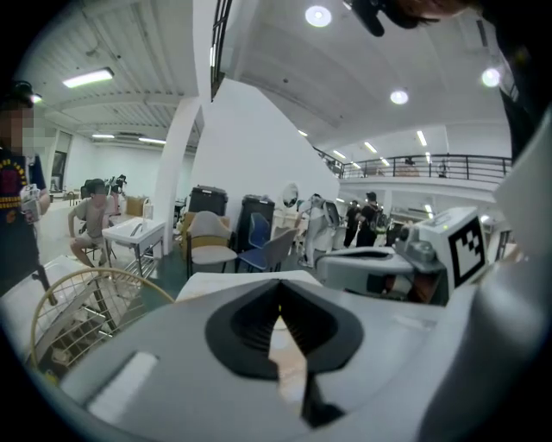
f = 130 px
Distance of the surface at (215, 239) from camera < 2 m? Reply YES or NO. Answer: YES.
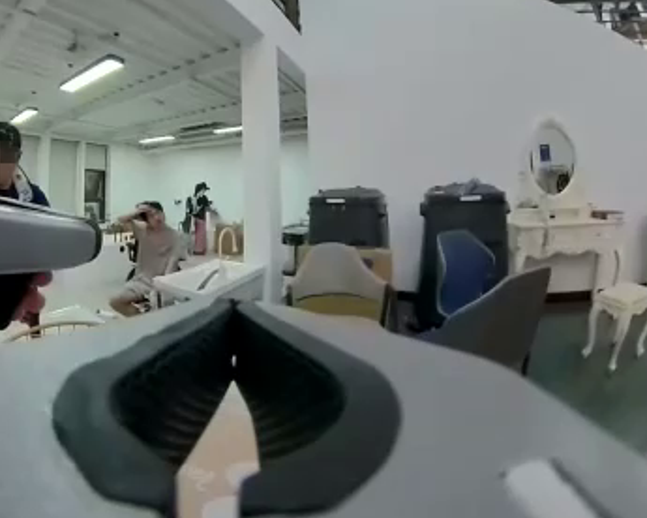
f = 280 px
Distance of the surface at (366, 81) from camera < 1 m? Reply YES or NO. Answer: NO.
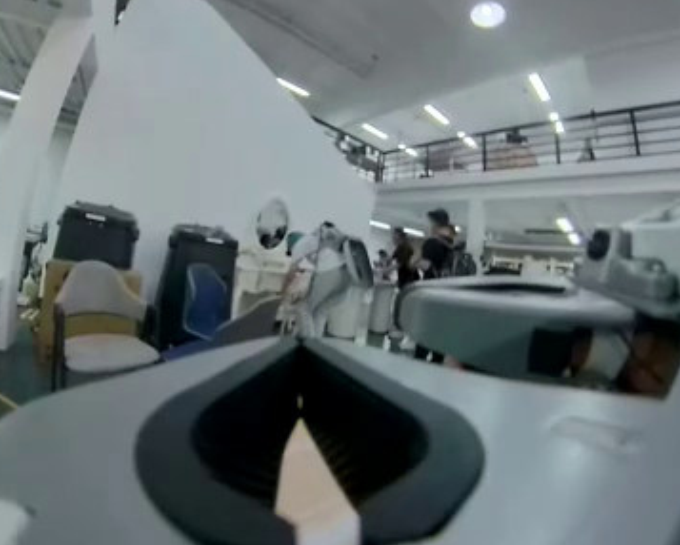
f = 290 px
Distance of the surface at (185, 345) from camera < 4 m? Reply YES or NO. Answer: YES.
